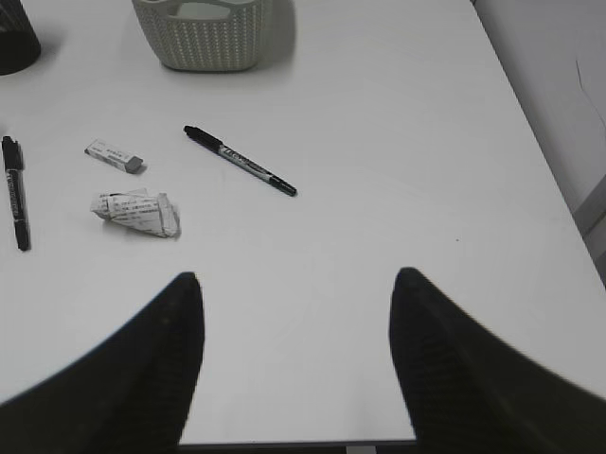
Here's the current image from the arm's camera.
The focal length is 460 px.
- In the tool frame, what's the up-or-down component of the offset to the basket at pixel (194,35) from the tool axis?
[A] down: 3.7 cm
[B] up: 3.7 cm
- B
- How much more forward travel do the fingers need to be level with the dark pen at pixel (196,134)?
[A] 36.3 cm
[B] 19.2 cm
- A
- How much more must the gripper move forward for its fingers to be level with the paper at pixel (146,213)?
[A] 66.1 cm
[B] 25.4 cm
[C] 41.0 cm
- B
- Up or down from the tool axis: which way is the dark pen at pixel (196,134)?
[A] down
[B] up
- A
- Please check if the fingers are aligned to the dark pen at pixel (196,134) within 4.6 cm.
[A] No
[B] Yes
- A
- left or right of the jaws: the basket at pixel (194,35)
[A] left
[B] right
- A
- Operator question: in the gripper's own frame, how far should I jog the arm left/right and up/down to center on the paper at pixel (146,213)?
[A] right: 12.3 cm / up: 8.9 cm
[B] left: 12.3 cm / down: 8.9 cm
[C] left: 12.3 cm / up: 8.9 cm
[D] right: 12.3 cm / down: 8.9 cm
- B
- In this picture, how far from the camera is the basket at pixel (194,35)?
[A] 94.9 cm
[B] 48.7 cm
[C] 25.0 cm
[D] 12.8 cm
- B
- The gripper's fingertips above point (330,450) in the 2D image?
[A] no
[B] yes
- B
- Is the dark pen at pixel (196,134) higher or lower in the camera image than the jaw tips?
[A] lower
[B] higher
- B
